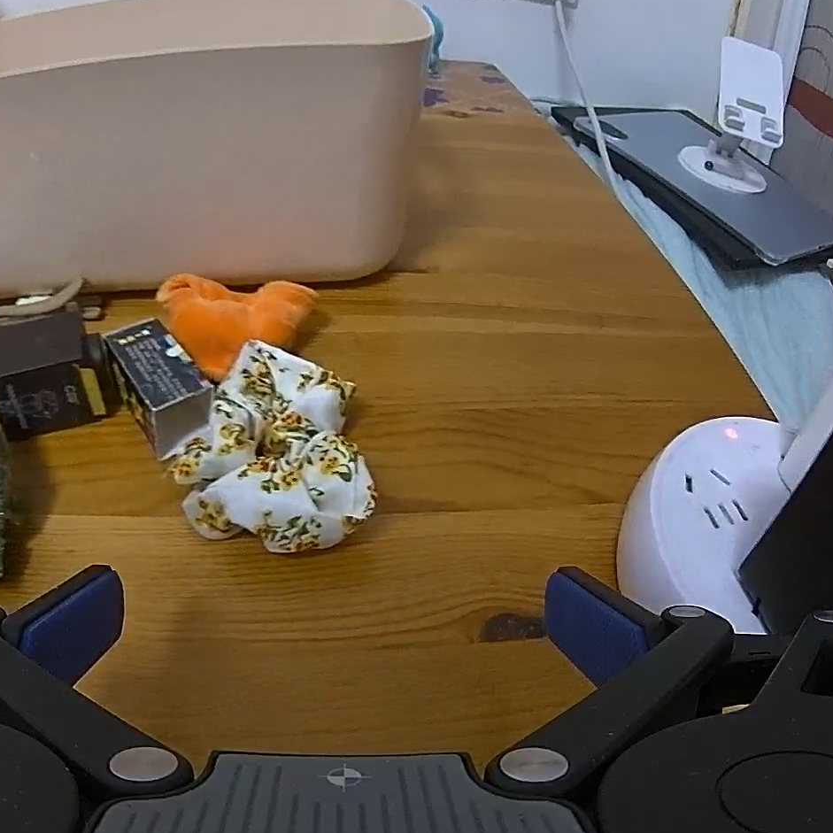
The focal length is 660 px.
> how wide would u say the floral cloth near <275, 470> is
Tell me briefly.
To grasp the floral cloth near <275, 470>, the gripper must open about 6.0 centimetres.
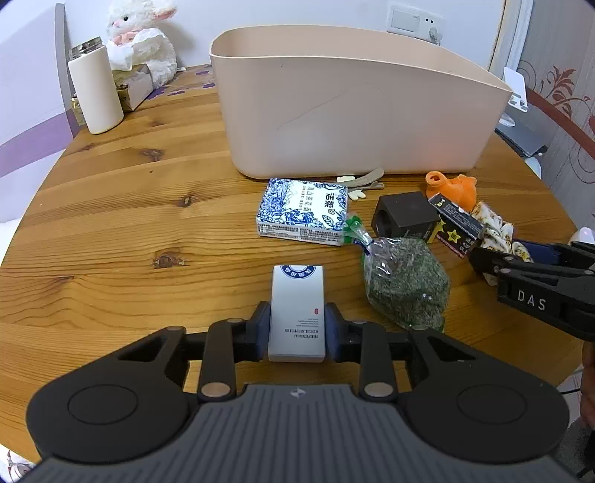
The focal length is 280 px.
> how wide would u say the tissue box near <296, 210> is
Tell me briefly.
To grasp the tissue box near <296, 210>, the gripper must open about 6.3 centimetres.
